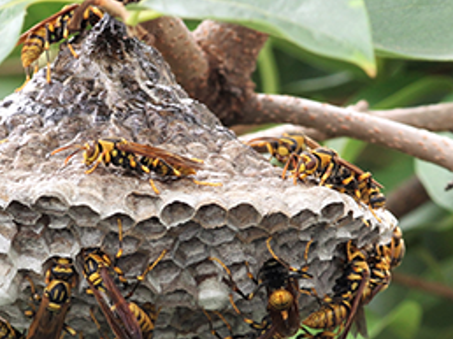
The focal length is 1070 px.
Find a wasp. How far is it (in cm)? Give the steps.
Position in the image: (136, 158)
Endpoints: (53, 151), (218, 183)
Size in the image = sqrt((218 - 53)^2 + (183 - 151)^2) = 168 px
Physical size ≈ 2.8 cm
Distance from the camera = focal length * physical size / size in the image = 1070 * 2.8 / 168 = 17.8 cm
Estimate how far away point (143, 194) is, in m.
0.175
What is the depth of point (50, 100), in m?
0.203
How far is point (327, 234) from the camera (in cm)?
18.4
